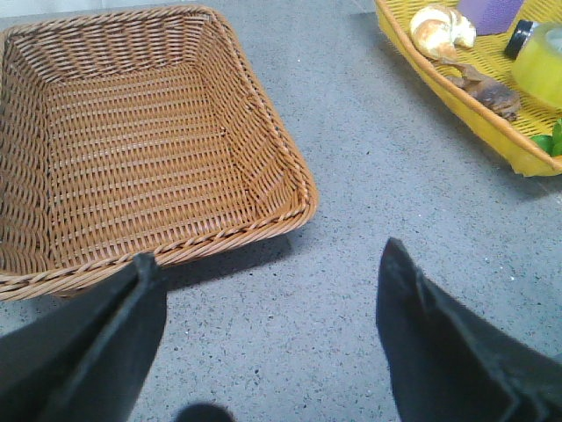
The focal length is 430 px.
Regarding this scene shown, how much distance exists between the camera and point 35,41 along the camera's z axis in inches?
18.16

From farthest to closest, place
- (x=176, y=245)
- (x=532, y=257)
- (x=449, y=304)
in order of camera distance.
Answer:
(x=532, y=257)
(x=176, y=245)
(x=449, y=304)

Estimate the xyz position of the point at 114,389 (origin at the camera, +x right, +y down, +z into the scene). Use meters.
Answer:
(-0.032, 0.038, 0.083)

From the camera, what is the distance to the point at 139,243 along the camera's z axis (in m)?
0.35

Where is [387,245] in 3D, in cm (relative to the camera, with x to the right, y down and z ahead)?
(2.8, 1.4, 11.3)

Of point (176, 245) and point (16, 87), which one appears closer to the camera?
point (176, 245)

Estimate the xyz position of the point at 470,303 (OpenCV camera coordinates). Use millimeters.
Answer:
(152, 91, 350)

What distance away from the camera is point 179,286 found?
13.45 inches

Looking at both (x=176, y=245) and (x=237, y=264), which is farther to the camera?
(x=237, y=264)

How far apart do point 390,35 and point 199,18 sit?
0.782 ft

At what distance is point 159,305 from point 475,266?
33.8 cm

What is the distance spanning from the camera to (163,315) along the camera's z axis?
107mm

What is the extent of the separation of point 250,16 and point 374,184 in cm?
36.0

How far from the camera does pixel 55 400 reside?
0.07 meters

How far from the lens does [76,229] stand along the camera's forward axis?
0.36 meters

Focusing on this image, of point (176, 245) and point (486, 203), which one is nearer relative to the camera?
point (176, 245)

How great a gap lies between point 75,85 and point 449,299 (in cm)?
49.5

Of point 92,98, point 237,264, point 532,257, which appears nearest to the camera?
point 237,264

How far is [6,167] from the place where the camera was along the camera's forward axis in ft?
1.13

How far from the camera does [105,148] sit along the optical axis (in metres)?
0.42

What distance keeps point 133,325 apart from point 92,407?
16 millimetres

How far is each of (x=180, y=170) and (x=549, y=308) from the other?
0.34 m

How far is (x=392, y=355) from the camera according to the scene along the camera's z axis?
0.332 ft
